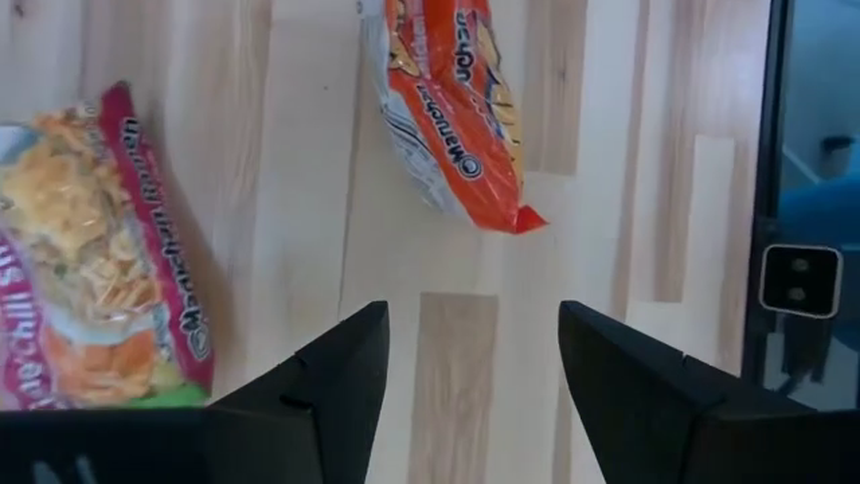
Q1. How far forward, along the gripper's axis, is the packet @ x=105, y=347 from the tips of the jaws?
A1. 1.8 inches.

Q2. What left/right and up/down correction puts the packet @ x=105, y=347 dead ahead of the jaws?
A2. 5.4 inches left, then 1.5 inches down.

